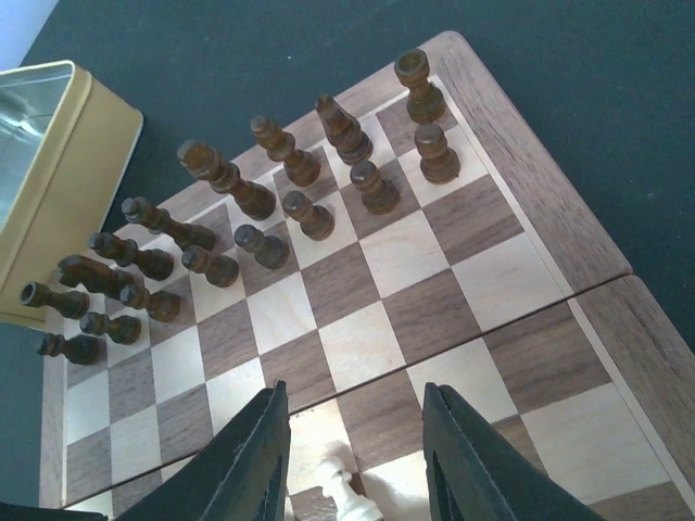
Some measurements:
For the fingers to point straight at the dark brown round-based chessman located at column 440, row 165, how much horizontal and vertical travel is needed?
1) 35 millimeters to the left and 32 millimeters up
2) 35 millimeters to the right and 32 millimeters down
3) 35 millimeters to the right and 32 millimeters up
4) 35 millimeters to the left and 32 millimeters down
3) 35 millimeters to the right and 32 millimeters up
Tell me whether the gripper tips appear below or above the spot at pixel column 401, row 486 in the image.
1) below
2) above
2) above
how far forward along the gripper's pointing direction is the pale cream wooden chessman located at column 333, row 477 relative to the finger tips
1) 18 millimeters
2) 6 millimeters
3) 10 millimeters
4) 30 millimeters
4) 30 millimeters
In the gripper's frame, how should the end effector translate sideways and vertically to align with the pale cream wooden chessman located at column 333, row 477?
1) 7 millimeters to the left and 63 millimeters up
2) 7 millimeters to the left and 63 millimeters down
2) 7 millimeters to the left and 63 millimeters down
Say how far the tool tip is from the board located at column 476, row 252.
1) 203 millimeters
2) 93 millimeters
2) 93 millimeters
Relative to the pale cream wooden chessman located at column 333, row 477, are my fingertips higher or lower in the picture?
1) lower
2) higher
2) higher
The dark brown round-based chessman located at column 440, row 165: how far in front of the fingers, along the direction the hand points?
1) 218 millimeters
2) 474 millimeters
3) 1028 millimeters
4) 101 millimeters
4) 101 millimeters
